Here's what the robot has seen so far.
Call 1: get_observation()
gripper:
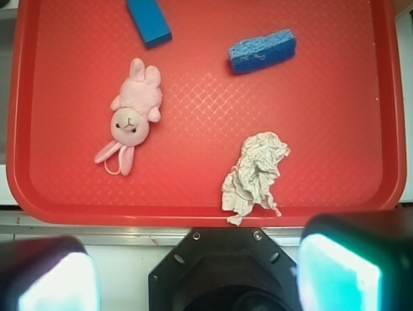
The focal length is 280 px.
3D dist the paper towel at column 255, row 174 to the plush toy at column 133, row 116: 128 millimeters
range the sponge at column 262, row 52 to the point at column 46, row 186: 261 millimeters
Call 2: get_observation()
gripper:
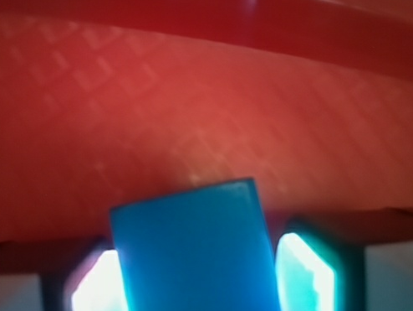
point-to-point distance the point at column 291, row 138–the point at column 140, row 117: 41 millimeters
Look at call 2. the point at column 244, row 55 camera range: 75 millimeters
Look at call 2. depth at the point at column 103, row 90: 69 millimeters
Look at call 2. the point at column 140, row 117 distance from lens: 70 millimeters
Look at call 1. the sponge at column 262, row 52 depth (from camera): 275 millimeters
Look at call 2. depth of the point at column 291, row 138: 76 millimeters
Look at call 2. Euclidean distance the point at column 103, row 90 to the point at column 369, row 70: 77 millimeters
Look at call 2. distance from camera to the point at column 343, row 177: 77 millimeters
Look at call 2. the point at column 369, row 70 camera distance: 82 millimeters
